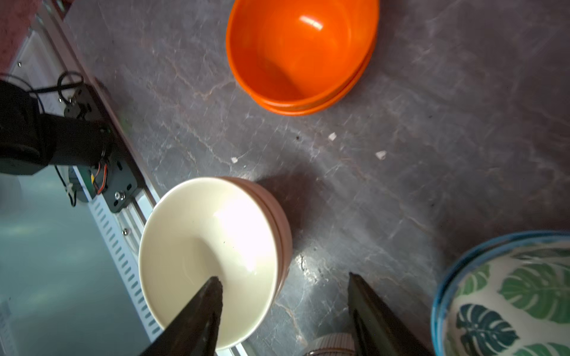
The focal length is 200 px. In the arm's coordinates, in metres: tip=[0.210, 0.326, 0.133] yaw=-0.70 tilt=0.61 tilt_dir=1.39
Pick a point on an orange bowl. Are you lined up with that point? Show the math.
Orange bowl: pixel (297, 45)
Going straight down, the gripper lands at: (320, 234)
Error right in the image ~ -0.015 m
Error up in the image ~ 0.170 m
Image right, in the arm's axes = (cos(yaw), sin(yaw)) = (cos(-0.70), sin(-0.70)) = (0.765, -0.644)
Image up, in the arm's axes = (-sin(yaw), cos(yaw)) = (0.644, 0.765)
Move = error right * image right + error up * image up = -0.015 * (0.765, -0.644) + 0.170 * (0.644, 0.765) = (0.098, 0.140) m
Target = tip + move = (0.210, 0.326) + (0.098, 0.140) = (0.308, 0.466) m
Length of the move = sqrt(0.098**2 + 0.140**2) = 0.171 m
Lined up (within 0.02 m)? 0.171 >= 0.02, so no
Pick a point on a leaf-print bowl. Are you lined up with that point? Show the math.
Leaf-print bowl: pixel (501, 309)
Going straight down, the gripper lands at: (320, 234)
Error right in the image ~ 0.132 m
Error up in the image ~ -0.036 m
Image right, in the arm's axes = (cos(yaw), sin(yaw)) = (cos(-0.70), sin(-0.70)) = (0.765, -0.644)
Image up, in the arm's axes = (-sin(yaw), cos(yaw)) = (0.644, 0.765)
Move = error right * image right + error up * image up = 0.132 * (0.765, -0.644) + (-0.036) * (0.644, 0.765) = (0.078, -0.113) m
Target = tip + move = (0.210, 0.326) + (0.078, -0.113) = (0.288, 0.213) m
Length of the move = sqrt(0.078**2 + (-0.113)**2) = 0.137 m
Lined up (within 0.02 m)? 0.137 >= 0.02, so no
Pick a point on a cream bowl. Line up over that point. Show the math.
Cream bowl: pixel (208, 234)
Going straight down, the gripper lands at: (320, 234)
Error right in the image ~ -0.100 m
Error up in the image ~ 0.002 m
Image right, in the arm's axes = (cos(yaw), sin(yaw)) = (cos(-0.70), sin(-0.70)) = (0.765, -0.644)
Image up, in the arm's axes = (-sin(yaw), cos(yaw)) = (0.644, 0.765)
Move = error right * image right + error up * image up = -0.100 * (0.765, -0.644) + 0.002 * (0.644, 0.765) = (-0.075, 0.066) m
Target = tip + move = (0.210, 0.326) + (-0.075, 0.066) = (0.135, 0.392) m
Length of the move = sqrt((-0.075)**2 + 0.066**2) = 0.100 m
Already lined up (within 0.02 m)? 0.100 >= 0.02, so no
